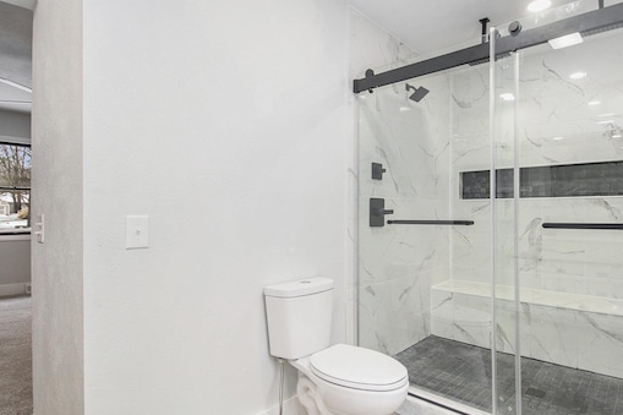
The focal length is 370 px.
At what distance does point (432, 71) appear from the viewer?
7.25 feet

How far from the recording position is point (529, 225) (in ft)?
8.16

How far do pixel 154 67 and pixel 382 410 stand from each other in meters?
1.68

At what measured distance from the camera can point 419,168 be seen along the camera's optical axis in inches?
103

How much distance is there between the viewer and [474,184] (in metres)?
2.27

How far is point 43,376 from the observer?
177cm

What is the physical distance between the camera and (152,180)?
1.56 metres

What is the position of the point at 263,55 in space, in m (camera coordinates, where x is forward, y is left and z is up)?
(1.97, 0.24, 0.78)

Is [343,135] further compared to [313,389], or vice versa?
[343,135]

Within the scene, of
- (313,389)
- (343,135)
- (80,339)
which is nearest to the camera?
(80,339)

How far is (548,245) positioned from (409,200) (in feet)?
3.81

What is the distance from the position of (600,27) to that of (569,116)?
4.00ft

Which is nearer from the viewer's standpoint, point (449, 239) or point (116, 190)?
point (116, 190)

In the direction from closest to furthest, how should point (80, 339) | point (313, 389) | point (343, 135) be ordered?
point (80, 339) < point (313, 389) < point (343, 135)

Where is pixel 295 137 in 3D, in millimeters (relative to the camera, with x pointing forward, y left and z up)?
(2102, 82, 384)

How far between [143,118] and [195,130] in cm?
21

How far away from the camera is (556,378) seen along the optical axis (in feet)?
7.26

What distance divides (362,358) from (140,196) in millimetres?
1213

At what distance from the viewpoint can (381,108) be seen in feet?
8.33

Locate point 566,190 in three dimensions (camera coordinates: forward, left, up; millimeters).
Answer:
(2683, -1933, 129)

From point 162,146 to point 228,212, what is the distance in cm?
40

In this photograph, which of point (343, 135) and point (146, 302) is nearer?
point (146, 302)

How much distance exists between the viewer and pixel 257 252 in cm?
190
